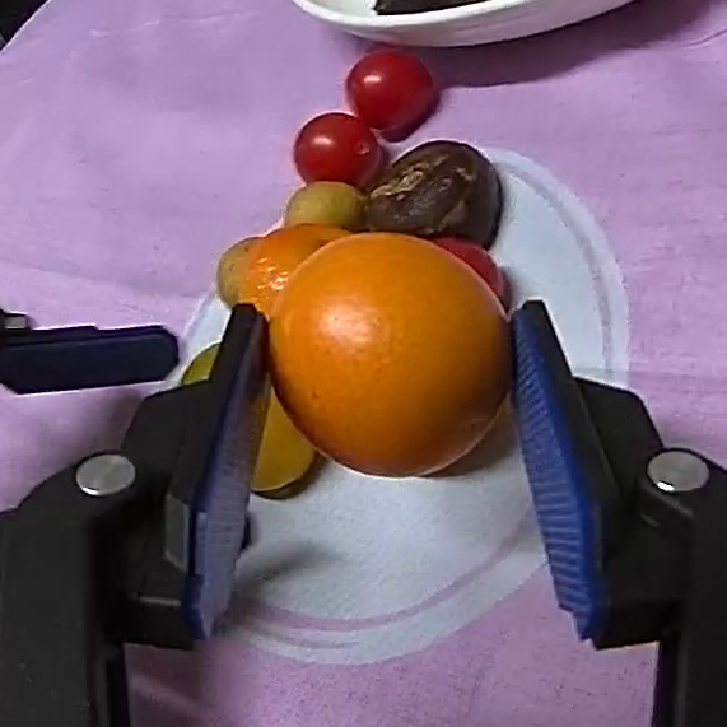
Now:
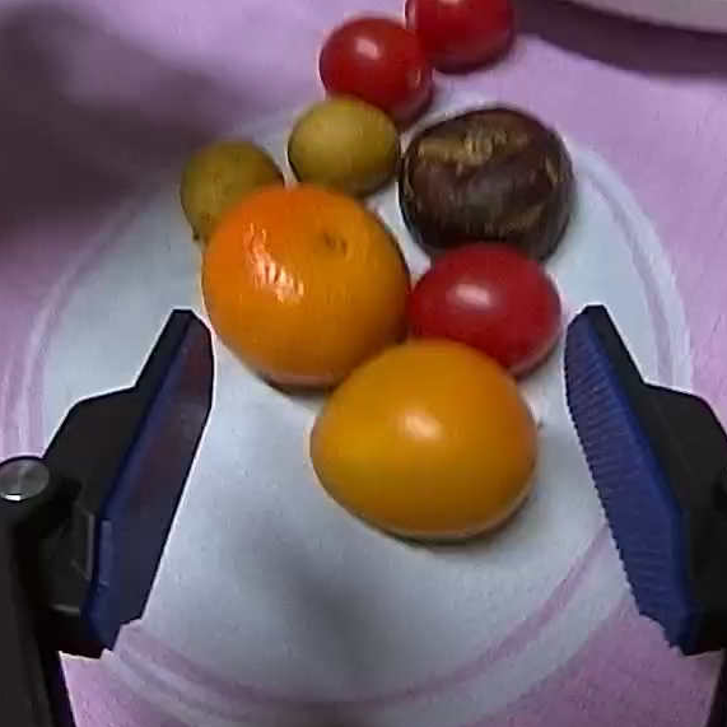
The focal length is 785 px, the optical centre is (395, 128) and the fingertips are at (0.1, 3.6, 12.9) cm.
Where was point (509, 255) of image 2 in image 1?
[454, 241]
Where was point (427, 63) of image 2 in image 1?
[372, 135]
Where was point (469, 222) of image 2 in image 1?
[413, 230]
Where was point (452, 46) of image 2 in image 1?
[390, 117]
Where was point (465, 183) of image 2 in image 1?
[405, 205]
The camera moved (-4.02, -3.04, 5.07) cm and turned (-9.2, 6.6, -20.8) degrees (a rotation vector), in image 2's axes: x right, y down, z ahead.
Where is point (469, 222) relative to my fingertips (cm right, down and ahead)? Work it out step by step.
In image 1: (413, 230)
Lens distortion: small
Corrected for the turn = (413, 230) rotated by (9.2, -6.6, 20.8) degrees = (310, 90)
Disparity in x = 310 − 469 = -159 px
Pixels from centre = 310 − 395 = -85 px
Depth = (focal length × move right − pixels from centre × move ahead) / disparity = (785 × (-4.02) − (-85) × 5.07) / (-159) = (-3155.7 − (-430.95)) / (-159) = -2724.75 / (-159) = 17.1 cm
Right of the camera = (x − centre x) × depth / focal length = (469 − 395) × 17.1 / 785 = 1.6 cm
Down from the camera = (y − centre y) × depth / focal length = (222 − 128) × 17.1 / 785 = 2.0 cm
From the fingertips = (right, down, depth) − fingertips = (1.6, 2.0, 17.1) − (0.1, 3.6, 12.9) = (1.5, -1.6, 4.2) cm
Between the fingers? no
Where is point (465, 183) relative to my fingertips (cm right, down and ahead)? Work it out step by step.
In image 1: (405, 205)
Lens distortion: small
Corrected for the turn = (405, 205) rotated by (9.2, -6.6, 20.8) degrees = (311, 64)
Disparity in x = 311 − 465 = -154 px
Pixels from centre = 311 − 395 = -84 px
Depth = (focal length × move right − pixels from centre × move ahead) / disparity = (785 × (-4.02) − (-84) × 5.07) / (-154) = (-3155.7 − (-425.88)) / (-154) = -2729.82 / (-154) = 17.7 cm
Right of the camera = (x − centre x) × depth / focal length = (465 − 395) × 17.7 / 785 = 1.6 cm
Down from the camera = (y − centre y) × depth / focal length = (183 − 128) × 17.7 / 785 = 1.2 cm
From the fingertips = (right, down, depth) − fingertips = (1.6, 1.2, 17.7) − (0.1, 3.6, 12.9) = (1.5, -2.4, 4.8) cm
Between the fingers? no
